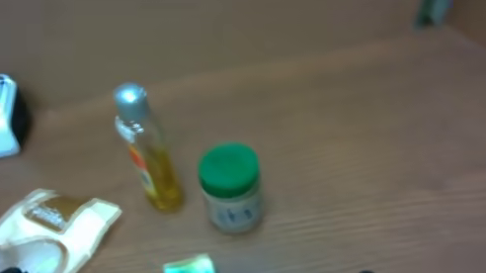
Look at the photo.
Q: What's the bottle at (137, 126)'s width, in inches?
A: 1.6 inches
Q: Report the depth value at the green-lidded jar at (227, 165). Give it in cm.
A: 34.0 centimetres
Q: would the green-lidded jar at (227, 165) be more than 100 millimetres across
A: no
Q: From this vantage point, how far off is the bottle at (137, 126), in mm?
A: 328 millimetres
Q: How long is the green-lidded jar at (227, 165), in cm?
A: 10.1 centimetres
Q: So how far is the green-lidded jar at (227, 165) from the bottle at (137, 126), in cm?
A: 10.2 centimetres
